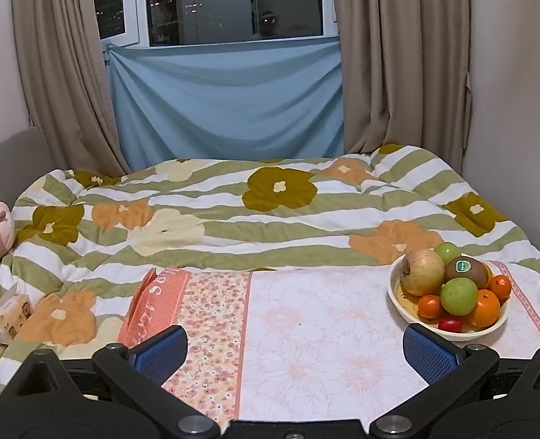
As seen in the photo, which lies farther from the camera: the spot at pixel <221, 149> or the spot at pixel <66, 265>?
The spot at pixel <221, 149>
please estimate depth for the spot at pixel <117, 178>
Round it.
1.5 meters
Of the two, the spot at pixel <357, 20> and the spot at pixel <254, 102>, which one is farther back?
The spot at pixel <254, 102>
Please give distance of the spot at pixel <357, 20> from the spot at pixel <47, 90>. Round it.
1.5 meters
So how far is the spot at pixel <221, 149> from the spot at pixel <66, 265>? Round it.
1.0 meters
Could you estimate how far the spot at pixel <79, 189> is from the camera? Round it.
1.3 meters
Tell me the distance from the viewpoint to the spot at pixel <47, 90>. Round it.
1.3 meters
